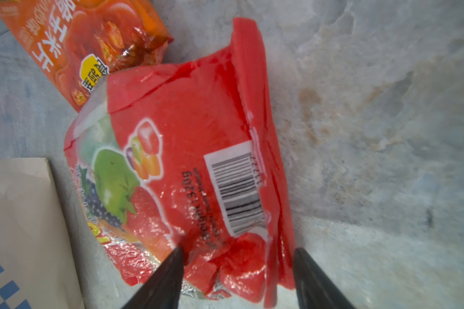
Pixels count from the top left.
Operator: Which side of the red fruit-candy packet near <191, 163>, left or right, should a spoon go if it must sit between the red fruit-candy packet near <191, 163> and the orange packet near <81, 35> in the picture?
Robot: Left
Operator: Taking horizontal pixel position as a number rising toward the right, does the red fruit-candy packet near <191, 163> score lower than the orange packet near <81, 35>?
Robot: No
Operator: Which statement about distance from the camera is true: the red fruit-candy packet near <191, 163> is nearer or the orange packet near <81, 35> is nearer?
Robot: The red fruit-candy packet is nearer
